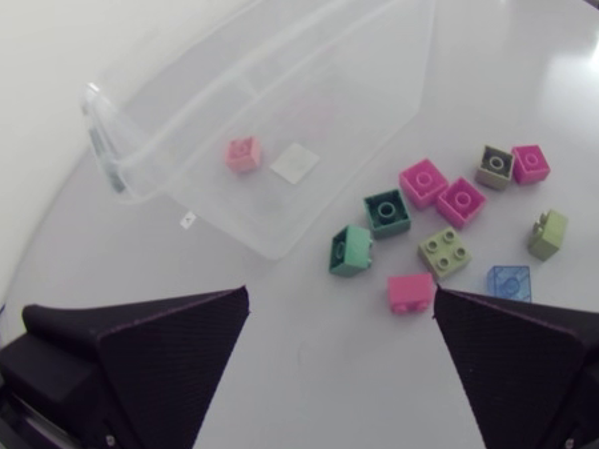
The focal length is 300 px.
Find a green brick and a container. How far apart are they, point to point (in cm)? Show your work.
Green brick: pixel (442, 252), depth: about 22.0 cm
Container: pixel (168, 107), depth: about 32.6 cm
Offset in the image plane: about 34.4 cm
Depth offset = 32.6 - 22.0 = 10.6 cm
Distance = sqrt(offset in the image plane^2 + depth offset^2) = sqrt(34.4^2 + 10.6^2) = 36.0 cm
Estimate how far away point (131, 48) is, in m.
0.412
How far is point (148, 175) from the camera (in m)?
0.100
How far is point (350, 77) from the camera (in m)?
0.175
